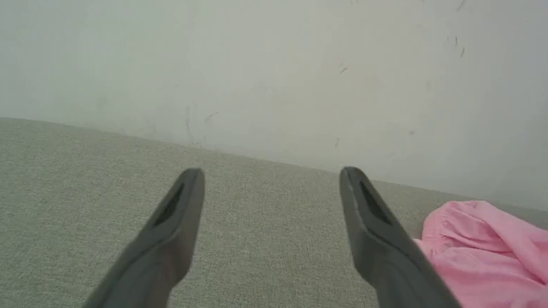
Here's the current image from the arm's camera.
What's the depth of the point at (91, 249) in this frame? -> Roughly 27.8 cm
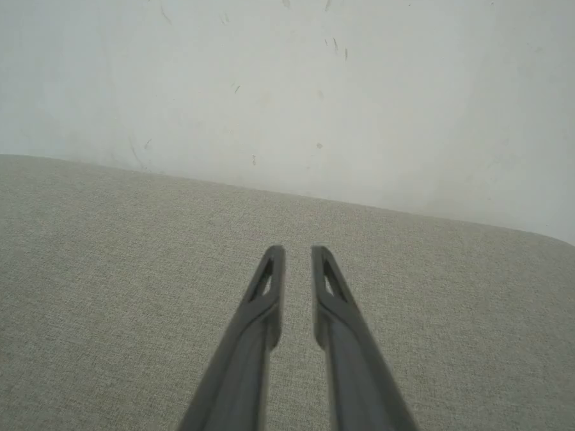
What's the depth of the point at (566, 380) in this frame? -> Roughly 24.8 cm
